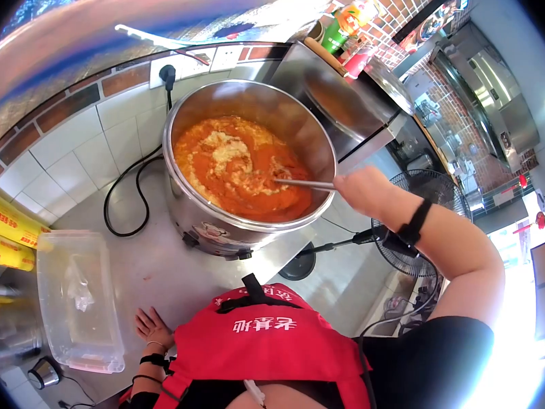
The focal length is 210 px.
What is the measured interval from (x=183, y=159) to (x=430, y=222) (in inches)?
21.11

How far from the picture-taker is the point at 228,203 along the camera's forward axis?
1.592 ft

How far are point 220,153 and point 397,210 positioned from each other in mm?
454

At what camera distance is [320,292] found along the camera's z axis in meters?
1.654

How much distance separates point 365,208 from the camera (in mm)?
328

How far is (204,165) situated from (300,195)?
0.861 ft

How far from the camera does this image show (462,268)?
0.648 feet

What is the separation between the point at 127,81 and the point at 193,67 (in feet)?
0.584

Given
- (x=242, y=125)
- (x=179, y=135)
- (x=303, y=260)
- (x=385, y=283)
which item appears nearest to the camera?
(x=179, y=135)

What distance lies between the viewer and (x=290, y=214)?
0.511 m

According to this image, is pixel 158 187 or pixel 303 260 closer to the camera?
pixel 158 187

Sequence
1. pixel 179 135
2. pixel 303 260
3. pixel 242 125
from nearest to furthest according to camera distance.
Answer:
pixel 179 135
pixel 242 125
pixel 303 260

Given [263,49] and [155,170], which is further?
[155,170]

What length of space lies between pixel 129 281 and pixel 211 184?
42.7 centimetres

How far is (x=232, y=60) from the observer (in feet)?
1.605

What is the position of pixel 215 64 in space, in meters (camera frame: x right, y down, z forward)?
(-0.154, -0.386, 0.469)

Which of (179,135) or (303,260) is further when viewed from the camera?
(303,260)

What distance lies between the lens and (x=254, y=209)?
1.605ft

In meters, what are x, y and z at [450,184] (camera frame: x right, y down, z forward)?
(2.673, -0.317, 2.299)

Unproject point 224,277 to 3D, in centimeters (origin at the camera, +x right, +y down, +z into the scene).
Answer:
(-15.5, 23.7, 64.2)

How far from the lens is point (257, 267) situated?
27.66 inches

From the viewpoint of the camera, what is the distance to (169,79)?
38.0cm

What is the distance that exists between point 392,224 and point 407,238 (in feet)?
0.106
